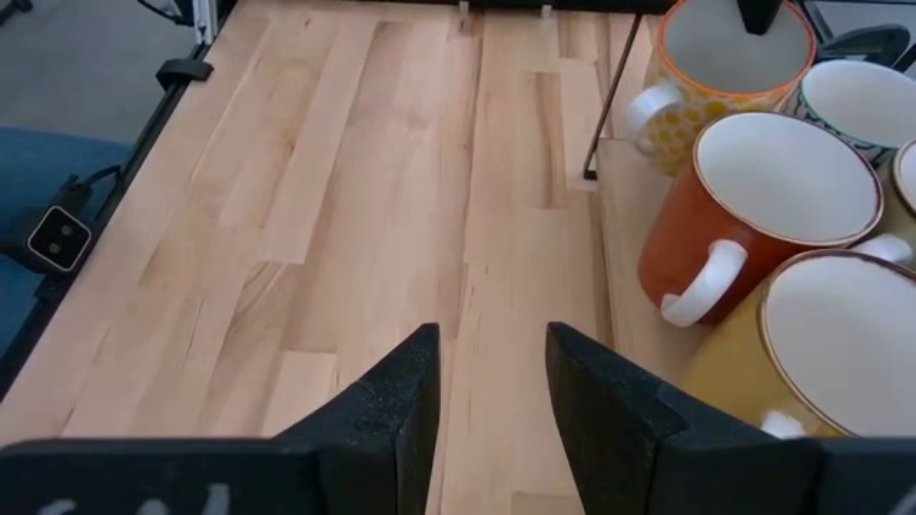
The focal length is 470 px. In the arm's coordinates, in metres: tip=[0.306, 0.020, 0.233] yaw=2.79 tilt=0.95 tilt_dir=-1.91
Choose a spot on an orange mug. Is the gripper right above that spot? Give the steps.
Orange mug: at (777, 195)
Going straight down, the gripper lands at: (471, 491)
Error right in the picture ≈ 0.155 m
Error up in the picture ≈ 0.117 m
Picture right, in the arm's axes = (cos(yaw), sin(yaw)) = (cos(2.79), sin(2.79)) = (-0.939, 0.344)
Picture up, in the arm's axes = (-sin(yaw), cos(yaw)) = (-0.344, -0.939)
Move = error right × picture right + error up × picture up = 0.155 × (-0.939, 0.344) + 0.117 × (-0.344, -0.939) = (-0.186, -0.057) m
New position = tip + move = (0.306, 0.020) + (-0.186, -0.057) = (0.120, -0.037) m
Distance to move = √((-0.186)² + (-0.057)²) = 0.195 m
Lined up (within 0.02 m)? 0.195 ≥ 0.02, so no
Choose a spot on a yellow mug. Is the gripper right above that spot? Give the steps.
Yellow mug: at (806, 359)
Going straight down, the gripper lands at: (471, 491)
Error right in the picture ≈ 0.139 m
Error up in the picture ≈ 0.030 m
Picture right, in the arm's axes = (cos(yaw), sin(yaw)) = (cos(2.79), sin(2.79)) = (-0.939, 0.344)
Picture up, in the arm's axes = (-sin(yaw), cos(yaw)) = (-0.344, -0.939)
Move = error right × picture right + error up × picture up = 0.139 × (-0.939, 0.344) + 0.030 × (-0.344, -0.939) = (-0.141, 0.020) m
New position = tip + move = (0.306, 0.020) + (-0.141, 0.020) = (0.165, 0.040) m
Distance to move = √((-0.141)² + 0.020²) = 0.142 m
Lined up (within 0.02 m)? 0.142 ≥ 0.02, so no
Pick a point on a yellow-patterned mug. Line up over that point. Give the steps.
Yellow-patterned mug: at (723, 70)
Going straight down, the gripper lands at: (471, 491)
Error right in the picture ≈ 0.169 m
Error up in the picture ≈ 0.236 m
Picture right, in the arm's axes = (cos(yaw), sin(yaw)) = (cos(2.79), sin(2.79)) = (-0.939, 0.344)
Picture up, in the arm's axes = (-sin(yaw), cos(yaw)) = (-0.344, -0.939)
Move = error right × picture right + error up × picture up = 0.169 × (-0.939, 0.344) + 0.236 × (-0.344, -0.939) = (-0.240, -0.163) m
New position = tip + move = (0.306, 0.020) + (-0.240, -0.163) = (0.066, -0.143) m
Distance to move = √((-0.240)² + (-0.163)²) = 0.290 m
Lined up to begin with (within 0.02 m)? 0.290 ≥ 0.02, so no
